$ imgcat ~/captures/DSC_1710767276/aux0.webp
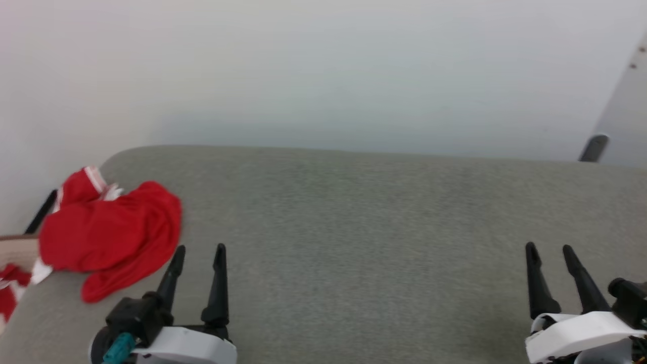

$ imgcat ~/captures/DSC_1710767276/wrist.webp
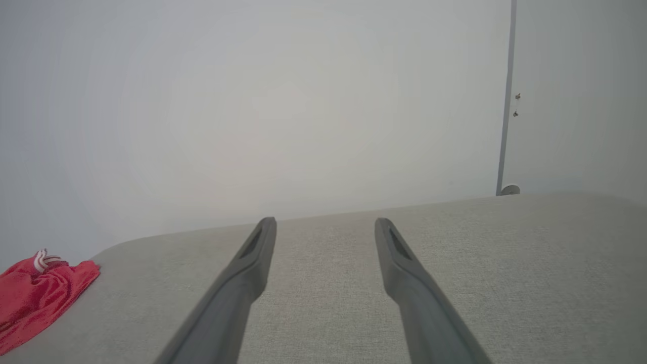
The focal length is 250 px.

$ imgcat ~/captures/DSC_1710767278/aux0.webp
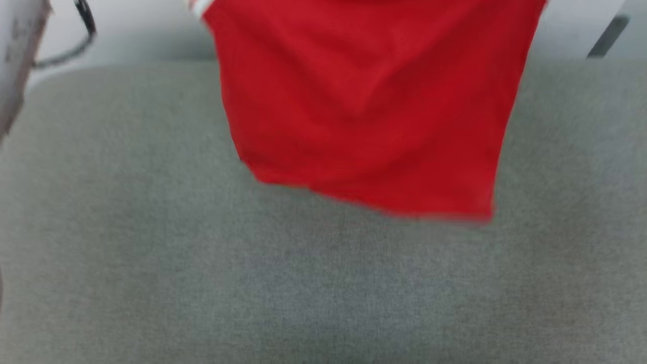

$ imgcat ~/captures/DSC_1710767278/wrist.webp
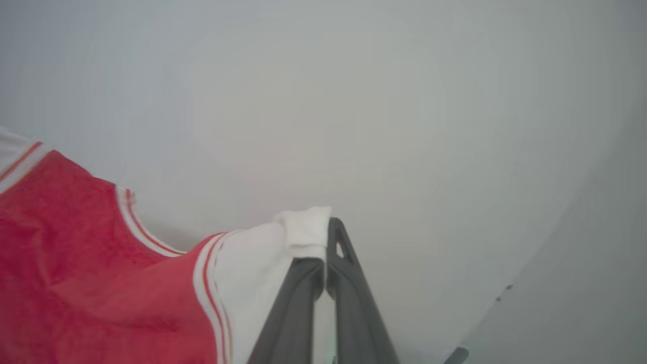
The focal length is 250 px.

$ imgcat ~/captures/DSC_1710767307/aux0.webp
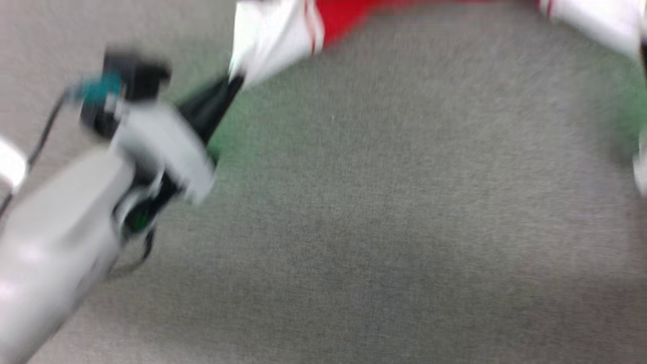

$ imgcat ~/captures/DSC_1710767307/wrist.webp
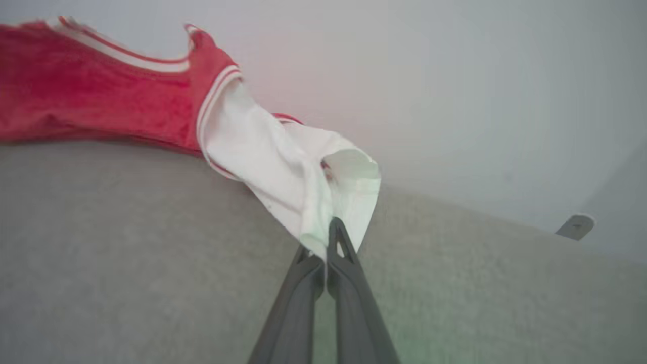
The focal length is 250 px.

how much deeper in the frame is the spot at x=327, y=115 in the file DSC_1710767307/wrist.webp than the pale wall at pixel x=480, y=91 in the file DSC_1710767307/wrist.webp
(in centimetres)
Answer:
approx. 8.0 cm
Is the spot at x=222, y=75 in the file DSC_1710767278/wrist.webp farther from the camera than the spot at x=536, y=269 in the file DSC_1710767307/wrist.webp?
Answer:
yes
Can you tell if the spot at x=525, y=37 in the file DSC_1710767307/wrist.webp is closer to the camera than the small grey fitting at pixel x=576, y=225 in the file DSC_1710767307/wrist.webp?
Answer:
yes
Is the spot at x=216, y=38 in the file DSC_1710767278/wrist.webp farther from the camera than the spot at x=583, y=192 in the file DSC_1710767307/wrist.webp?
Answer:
yes
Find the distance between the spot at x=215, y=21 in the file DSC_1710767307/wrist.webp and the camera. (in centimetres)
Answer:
approx. 32.6 cm
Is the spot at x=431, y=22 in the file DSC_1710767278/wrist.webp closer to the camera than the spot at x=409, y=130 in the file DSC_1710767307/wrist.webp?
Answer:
yes
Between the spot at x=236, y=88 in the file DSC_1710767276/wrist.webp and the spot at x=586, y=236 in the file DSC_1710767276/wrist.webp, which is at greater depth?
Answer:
the spot at x=236, y=88 in the file DSC_1710767276/wrist.webp
